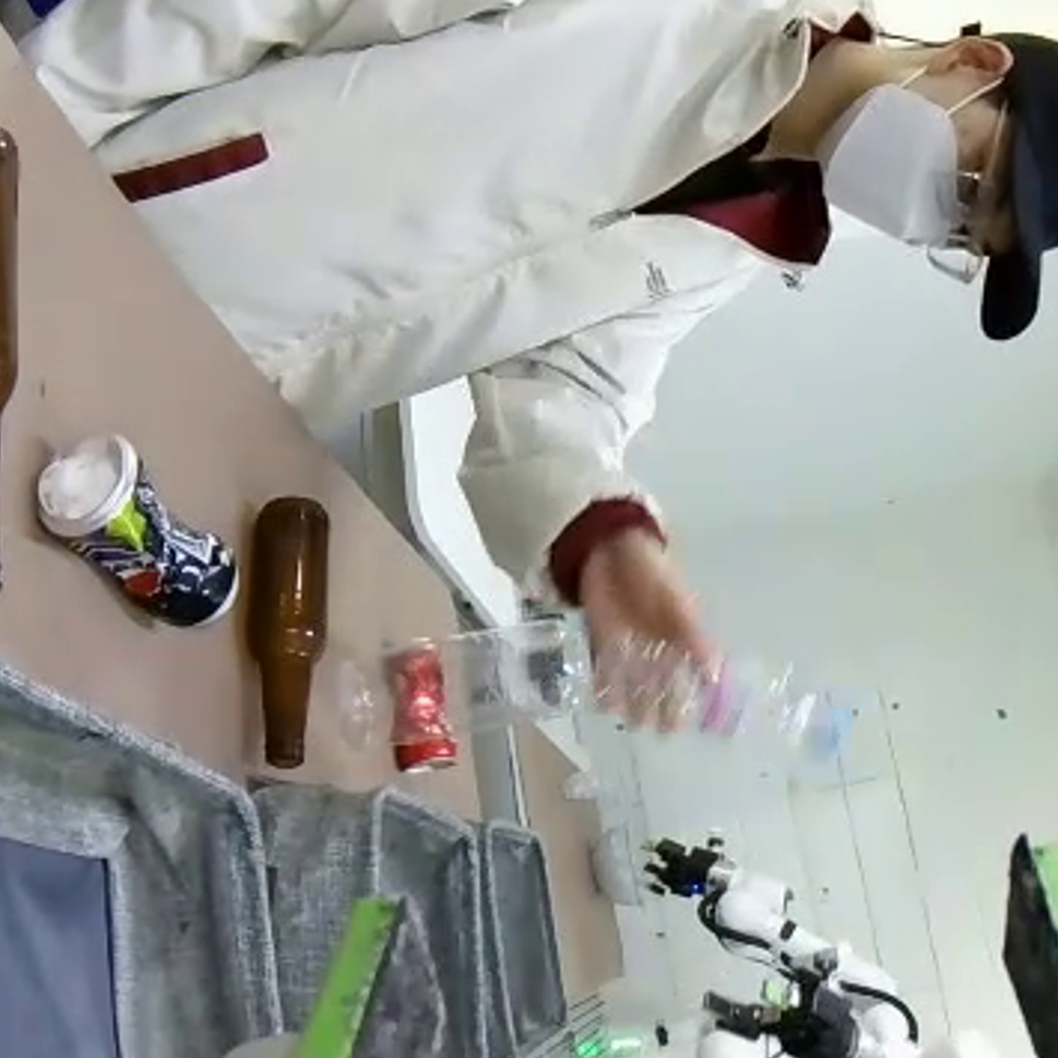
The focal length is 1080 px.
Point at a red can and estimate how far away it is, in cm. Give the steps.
Location: (424, 737)
Endpoints: (407, 647), (429, 771)
Size in pixels = sqrt((429 - 407)^2 + (771 - 647)^2) = 126 px
True size ≈ 12.3 cm
Distance = focal length * true size / size in pixels = 1080 * 12.3 / 126 = 105.4 cm
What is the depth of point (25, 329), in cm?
44.8
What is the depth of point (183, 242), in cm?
66.8
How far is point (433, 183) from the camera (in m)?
0.68
